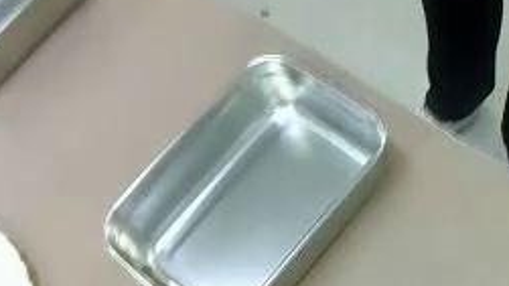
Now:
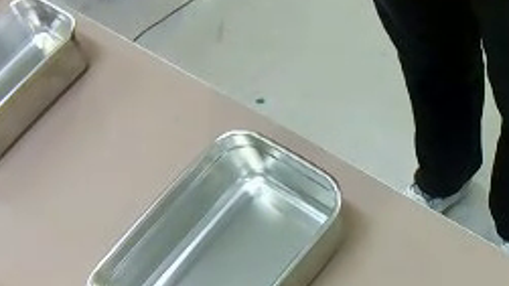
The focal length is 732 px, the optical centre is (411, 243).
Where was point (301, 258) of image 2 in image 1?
[341, 202]
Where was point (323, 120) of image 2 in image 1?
[330, 35]
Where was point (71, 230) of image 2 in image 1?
[83, 160]
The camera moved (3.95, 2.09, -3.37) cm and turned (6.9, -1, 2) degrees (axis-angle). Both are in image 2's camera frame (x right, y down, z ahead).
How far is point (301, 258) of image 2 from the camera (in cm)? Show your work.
In image 1: (341, 202)
Lens distortion: small
Without the rotation = (341, 202) rotated by (-6.9, 1, -2) degrees = (354, 292)
Shift in x = 354 - 301 = 53 px
Pixels from centre = 354 - 411 = -57 px
Depth = (focal length · move right - pixels from centre · move ahead) / shift = (732 · 3.95 - (-57) · (-3.37)) / 53 = (2891.4 - 192.09) / 53 = 2699.31 / 53 = 50.9 cm
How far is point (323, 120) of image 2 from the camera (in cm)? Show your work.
In image 1: (330, 35)
Lens distortion: too large to triangulate
Depth ≈ 178.9 cm
